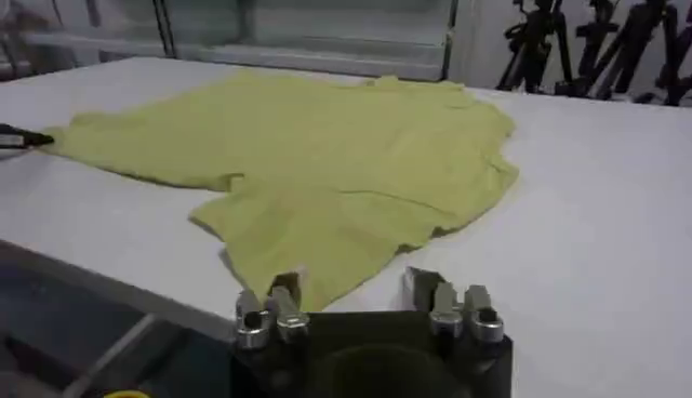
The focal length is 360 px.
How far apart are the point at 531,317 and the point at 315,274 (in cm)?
12.8

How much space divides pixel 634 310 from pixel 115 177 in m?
0.404

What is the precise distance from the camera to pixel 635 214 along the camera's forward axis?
0.288 metres

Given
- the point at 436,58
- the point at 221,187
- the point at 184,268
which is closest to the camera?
the point at 184,268

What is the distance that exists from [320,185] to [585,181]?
24.6 centimetres

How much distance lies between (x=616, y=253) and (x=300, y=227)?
22.2 centimetres

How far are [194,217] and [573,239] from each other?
0.281 metres

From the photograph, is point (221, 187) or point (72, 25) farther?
point (72, 25)

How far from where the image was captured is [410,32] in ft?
4.464

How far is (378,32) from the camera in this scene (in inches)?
54.73

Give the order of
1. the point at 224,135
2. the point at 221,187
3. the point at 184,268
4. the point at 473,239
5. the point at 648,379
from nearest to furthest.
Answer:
the point at 648,379, the point at 184,268, the point at 473,239, the point at 221,187, the point at 224,135

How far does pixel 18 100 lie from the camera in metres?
0.492

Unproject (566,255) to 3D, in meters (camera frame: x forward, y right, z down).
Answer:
(0.245, 0.149, 0.034)

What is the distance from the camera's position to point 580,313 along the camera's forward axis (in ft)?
0.670

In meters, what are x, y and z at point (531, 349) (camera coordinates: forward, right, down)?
(0.184, 0.094, 0.074)

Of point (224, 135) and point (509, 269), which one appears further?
point (224, 135)

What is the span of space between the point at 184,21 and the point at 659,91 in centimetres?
159.9

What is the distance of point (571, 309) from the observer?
0.206m

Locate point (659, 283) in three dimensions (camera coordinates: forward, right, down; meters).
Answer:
(0.224, 0.195, 0.049)

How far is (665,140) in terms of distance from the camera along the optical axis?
16.29 inches

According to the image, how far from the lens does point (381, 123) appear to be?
1.414ft

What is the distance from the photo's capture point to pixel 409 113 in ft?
1.522

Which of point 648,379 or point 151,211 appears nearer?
point 648,379
